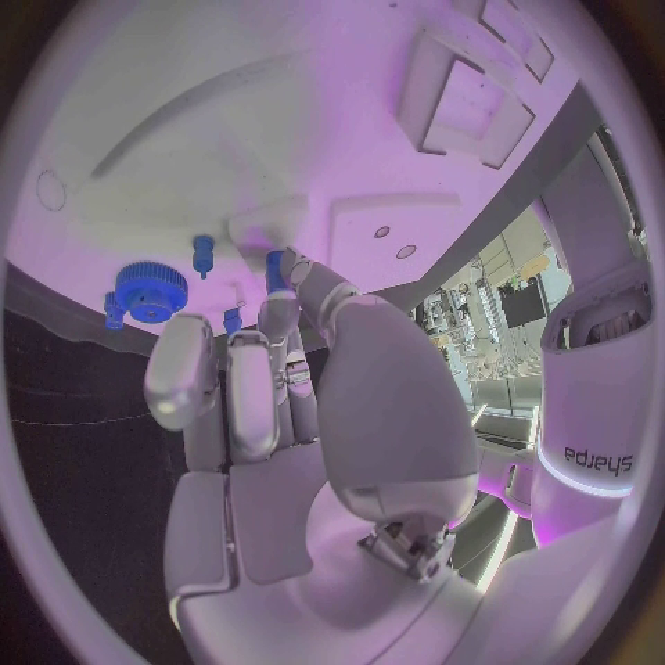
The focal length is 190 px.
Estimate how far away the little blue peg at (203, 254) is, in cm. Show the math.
Actual size: about 2.4 cm
Edge pixels: (203, 234), (203, 279)
Size in pixels = 279 - 234 = 45 px
Depth = focal length * actual size / size in pixels = 190 * 2.4 / 45 = 10.1 cm
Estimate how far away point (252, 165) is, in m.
0.072
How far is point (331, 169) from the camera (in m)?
0.087
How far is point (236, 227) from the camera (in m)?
0.097
